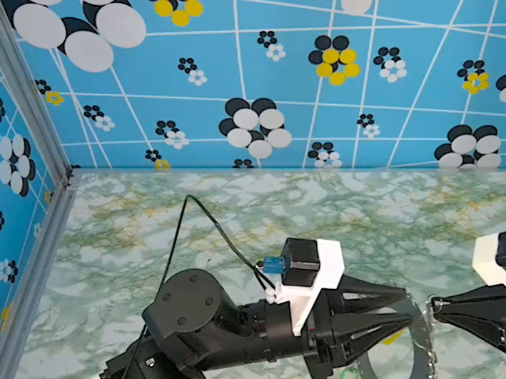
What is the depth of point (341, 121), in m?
1.156
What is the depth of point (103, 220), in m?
1.140
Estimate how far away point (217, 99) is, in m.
1.115
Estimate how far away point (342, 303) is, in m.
0.524
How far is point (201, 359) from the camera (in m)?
0.490
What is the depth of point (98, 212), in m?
1.160
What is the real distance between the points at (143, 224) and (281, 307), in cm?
73.4
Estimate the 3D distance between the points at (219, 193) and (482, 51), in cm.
62.0
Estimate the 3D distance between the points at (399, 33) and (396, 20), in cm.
2.8
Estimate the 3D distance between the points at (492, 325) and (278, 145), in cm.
82.2
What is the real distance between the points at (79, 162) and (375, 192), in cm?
70.4
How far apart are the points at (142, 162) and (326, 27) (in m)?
0.540
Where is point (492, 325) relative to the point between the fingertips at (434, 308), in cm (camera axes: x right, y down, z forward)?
3.5, 0.5, -5.3
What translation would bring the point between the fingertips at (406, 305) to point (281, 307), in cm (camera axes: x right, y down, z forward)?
-11.7, -0.3, -2.4
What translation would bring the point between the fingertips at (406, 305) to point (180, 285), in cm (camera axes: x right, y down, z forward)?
-20.2, -2.6, -4.9
